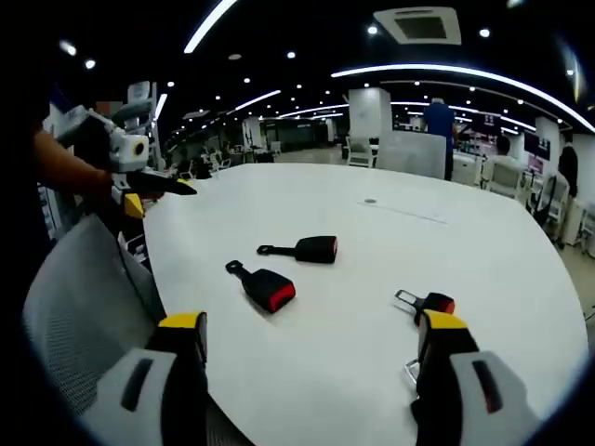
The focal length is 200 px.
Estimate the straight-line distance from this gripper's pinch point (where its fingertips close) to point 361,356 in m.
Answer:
0.112

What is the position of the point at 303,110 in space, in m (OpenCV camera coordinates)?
(-0.020, -3.846, 5.609)

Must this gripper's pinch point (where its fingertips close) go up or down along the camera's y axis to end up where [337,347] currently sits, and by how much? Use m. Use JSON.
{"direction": "down", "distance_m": 0.075}

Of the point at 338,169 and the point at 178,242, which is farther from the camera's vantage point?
the point at 338,169

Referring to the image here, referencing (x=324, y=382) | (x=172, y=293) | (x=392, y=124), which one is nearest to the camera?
(x=324, y=382)

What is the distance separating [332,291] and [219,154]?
244.38 inches

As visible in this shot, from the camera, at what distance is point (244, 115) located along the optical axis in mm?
5599

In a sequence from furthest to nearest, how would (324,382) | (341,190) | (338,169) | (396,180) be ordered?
(338,169)
(396,180)
(341,190)
(324,382)

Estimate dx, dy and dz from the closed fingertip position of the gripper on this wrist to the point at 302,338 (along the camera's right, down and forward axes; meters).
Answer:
(-0.006, 0.070, 0.082)

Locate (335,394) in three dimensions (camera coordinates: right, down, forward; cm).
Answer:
(3.0, 16.4, 13.9)

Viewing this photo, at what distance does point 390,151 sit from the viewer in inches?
42.94

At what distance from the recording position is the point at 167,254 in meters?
0.399

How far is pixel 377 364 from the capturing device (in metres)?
0.163

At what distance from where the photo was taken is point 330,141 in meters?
5.709

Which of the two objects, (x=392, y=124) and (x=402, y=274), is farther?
(x=392, y=124)

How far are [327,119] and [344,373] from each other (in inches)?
255.71

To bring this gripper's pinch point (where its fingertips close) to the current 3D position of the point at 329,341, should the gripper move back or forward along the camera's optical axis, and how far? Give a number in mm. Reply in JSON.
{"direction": "forward", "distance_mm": 76}

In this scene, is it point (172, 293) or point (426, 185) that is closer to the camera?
point (172, 293)

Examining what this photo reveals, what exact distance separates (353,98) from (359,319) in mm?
5815

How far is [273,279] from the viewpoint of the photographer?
0.881 ft

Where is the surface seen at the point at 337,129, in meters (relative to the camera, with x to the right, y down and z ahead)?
(1.034, -3.086, 5.582)

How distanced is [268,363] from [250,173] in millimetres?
1303

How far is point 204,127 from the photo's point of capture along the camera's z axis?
5.331 metres

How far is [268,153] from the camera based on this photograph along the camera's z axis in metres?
5.520

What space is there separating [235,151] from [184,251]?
19.580ft

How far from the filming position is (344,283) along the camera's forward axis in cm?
28.9

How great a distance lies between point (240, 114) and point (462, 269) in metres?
6.978
